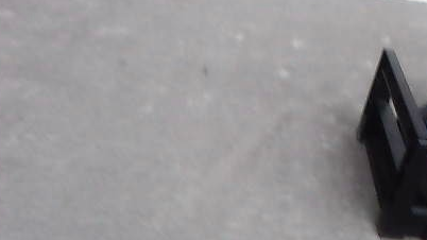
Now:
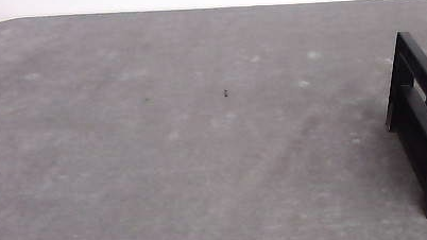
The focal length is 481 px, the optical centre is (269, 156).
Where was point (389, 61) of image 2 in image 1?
[369, 65]
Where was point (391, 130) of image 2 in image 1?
[360, 139]
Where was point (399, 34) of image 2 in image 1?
[385, 50]
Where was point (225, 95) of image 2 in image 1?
[205, 72]
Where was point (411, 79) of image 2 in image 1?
[388, 96]
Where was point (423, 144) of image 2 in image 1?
[389, 166]
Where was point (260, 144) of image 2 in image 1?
[233, 134]
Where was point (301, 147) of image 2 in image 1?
[272, 143]
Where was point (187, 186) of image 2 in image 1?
[156, 167]
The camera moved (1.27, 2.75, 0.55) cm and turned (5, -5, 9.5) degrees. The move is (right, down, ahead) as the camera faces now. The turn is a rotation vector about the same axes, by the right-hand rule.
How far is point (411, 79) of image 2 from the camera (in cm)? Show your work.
In image 1: (388, 96)
Lens distortion: small
Corrected for the turn = (388, 96) rotated by (-5, 5, -9.5) degrees = (424, 115)
Parallax in y = 115 − 79 = 36 px
Pixels from centre = 115 − 156 = -41 px
Depth = (focal length × move down − pixels from centre × move ahead) / parallax = (481 × 2.75 − (-41) × 0.55) / 36 = (1322.75 − (-22.55)) / 36 = 1345.3 / 36 = 37.4 cm
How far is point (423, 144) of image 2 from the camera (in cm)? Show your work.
In image 1: (389, 166)
Lens distortion: small
Corrected for the turn = (389, 166) rotated by (-5, 5, -9.5) degrees = (439, 185)
Parallax in y = 185 − 144 = 41 px
Pixels from centre = 185 − 156 = 29 px
Depth = (focal length × move down − pixels from centre × move ahead) / parallax = (481 × 2.75 − 29 × 0.55) / 41 = (1322.75 − 15.95) / 41 = 1306.8 / 41 = 31.9 cm
